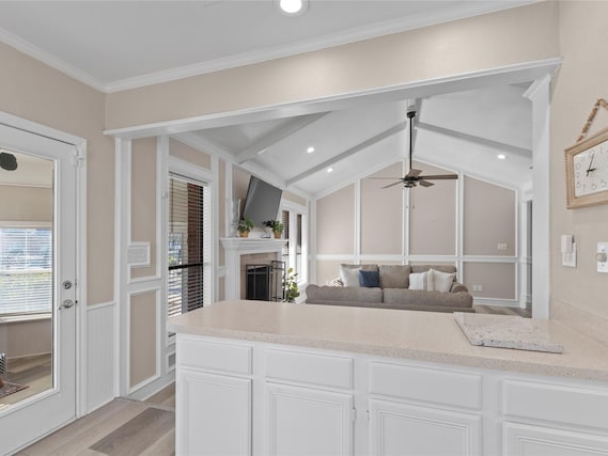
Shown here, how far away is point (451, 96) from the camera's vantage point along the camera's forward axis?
13.9 feet

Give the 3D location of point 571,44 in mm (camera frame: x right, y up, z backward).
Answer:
(1190, 820, -1534)

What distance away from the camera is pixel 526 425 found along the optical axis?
120cm

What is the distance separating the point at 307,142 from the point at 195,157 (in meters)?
1.92

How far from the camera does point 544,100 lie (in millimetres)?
1792

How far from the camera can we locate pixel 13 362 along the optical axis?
6.66 feet

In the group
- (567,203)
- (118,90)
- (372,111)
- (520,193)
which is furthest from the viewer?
(520,193)

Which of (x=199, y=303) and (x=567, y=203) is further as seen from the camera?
(x=199, y=303)

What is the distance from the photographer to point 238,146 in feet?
13.8

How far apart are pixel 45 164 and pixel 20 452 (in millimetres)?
1763

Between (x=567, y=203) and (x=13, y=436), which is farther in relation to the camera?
(x=13, y=436)

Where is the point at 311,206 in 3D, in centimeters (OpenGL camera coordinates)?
(18, 54, -856)

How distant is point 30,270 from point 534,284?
3.01 m

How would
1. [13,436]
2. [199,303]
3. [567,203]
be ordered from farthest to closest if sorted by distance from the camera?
1. [199,303]
2. [13,436]
3. [567,203]

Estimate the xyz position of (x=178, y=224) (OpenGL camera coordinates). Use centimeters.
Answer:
(-131, 3, -351)

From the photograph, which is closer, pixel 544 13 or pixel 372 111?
pixel 544 13

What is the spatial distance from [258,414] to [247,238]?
306 centimetres

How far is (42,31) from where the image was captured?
1.93 meters

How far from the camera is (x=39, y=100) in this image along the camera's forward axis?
2.13m

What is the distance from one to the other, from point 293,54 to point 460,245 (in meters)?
6.62

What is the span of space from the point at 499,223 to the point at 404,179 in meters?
3.46

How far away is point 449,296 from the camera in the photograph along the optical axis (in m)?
3.32

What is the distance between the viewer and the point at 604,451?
44.6 inches
